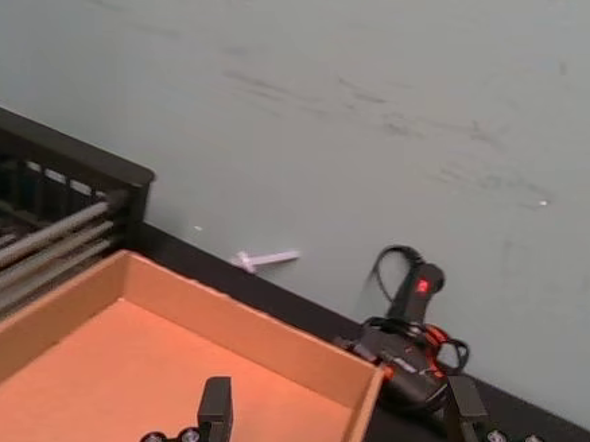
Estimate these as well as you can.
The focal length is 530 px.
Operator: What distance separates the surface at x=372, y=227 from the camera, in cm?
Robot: 43.0 centimeters.
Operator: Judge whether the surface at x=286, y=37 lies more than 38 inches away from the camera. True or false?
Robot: False
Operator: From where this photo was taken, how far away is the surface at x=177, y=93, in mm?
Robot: Looks like 464 millimeters.
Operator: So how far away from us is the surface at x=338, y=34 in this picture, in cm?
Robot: I'd say 39.3 centimeters.
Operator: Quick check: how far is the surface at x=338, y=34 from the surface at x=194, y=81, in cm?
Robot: It comes to 13.3 centimeters.
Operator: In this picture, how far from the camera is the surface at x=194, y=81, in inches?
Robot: Looks like 17.8 inches.
